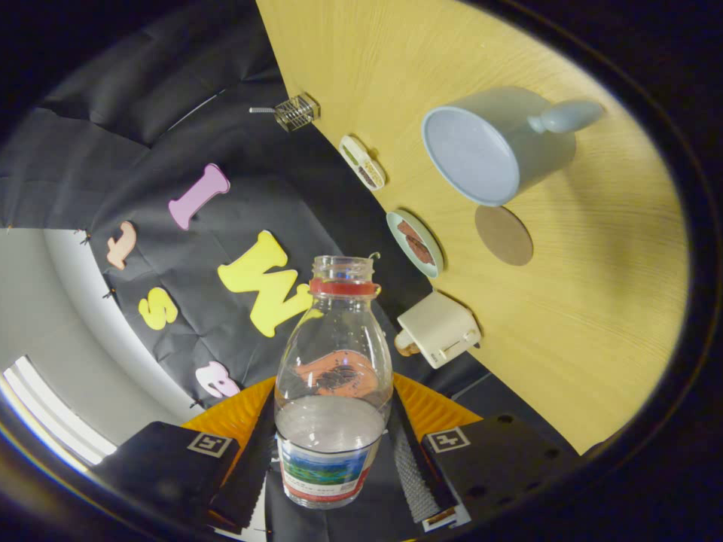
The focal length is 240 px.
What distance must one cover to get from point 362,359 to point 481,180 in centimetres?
15.3

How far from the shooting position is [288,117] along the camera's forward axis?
0.48 meters

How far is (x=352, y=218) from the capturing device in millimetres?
795

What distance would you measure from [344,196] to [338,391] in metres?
0.78

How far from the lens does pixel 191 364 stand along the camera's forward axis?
78.1 cm

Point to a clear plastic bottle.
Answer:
(332, 376)

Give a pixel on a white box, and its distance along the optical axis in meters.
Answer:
(439, 330), 0.557 meters

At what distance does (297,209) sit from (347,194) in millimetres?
179

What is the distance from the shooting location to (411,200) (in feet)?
1.49

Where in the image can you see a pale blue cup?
(495, 146)

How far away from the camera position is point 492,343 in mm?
518

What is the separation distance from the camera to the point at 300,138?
75.2cm

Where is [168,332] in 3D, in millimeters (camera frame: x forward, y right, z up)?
(761, -816, -306)

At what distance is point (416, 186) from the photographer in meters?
0.39

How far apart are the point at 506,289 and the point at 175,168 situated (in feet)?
3.80

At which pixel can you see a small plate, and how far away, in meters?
(415, 242), 0.559 meters

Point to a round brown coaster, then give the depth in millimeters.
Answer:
(504, 235), 271 millimeters

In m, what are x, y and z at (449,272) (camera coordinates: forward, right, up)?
(0.529, 0.203, -0.004)

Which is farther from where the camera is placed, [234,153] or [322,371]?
[234,153]

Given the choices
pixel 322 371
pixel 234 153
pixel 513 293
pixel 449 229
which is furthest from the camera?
pixel 234 153

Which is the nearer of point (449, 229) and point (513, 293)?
point (513, 293)

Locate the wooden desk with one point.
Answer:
(593, 316)

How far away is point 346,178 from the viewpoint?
2.575 ft
